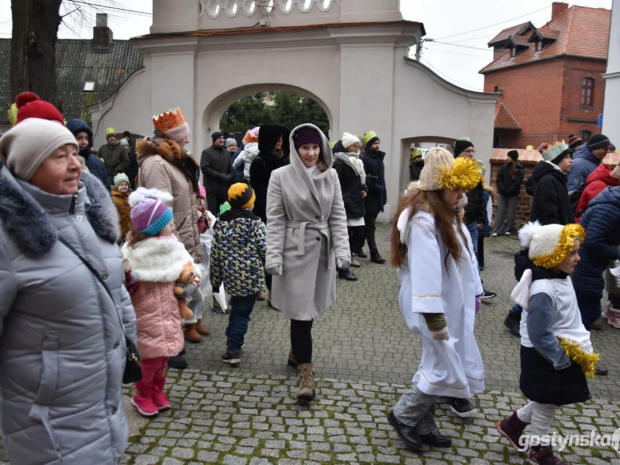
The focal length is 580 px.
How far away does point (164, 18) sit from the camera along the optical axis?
1419 cm

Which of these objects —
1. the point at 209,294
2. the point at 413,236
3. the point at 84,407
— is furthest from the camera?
the point at 209,294

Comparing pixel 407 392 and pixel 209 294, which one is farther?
pixel 209 294

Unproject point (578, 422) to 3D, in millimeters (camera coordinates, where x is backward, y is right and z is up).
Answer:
(-3986, 1840, -1302)

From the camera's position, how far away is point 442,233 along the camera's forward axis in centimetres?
348

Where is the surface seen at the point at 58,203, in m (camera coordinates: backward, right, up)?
(-2.19, -0.96, 0.11)

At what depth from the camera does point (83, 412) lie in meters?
2.23

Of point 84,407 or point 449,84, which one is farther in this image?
point 449,84

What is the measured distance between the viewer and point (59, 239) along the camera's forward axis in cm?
216

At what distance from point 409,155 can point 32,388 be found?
13.1m

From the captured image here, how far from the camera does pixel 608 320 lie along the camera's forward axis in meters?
6.52

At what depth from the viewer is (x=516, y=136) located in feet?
151

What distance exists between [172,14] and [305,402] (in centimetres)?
1244

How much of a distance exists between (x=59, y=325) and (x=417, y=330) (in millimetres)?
2116

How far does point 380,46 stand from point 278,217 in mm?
9821

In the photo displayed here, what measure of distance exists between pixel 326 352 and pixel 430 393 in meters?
1.87

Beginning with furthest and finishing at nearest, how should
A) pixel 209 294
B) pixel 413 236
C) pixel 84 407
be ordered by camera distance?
pixel 209 294, pixel 413 236, pixel 84 407

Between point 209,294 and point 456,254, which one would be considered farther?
point 209,294

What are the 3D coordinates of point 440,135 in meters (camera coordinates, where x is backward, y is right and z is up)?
(-13.30, 2.98, 2.23)

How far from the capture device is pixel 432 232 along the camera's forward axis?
3.41 m

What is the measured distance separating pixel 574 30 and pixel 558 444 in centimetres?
4768

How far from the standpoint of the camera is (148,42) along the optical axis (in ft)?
46.3

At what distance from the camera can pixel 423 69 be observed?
13082 mm
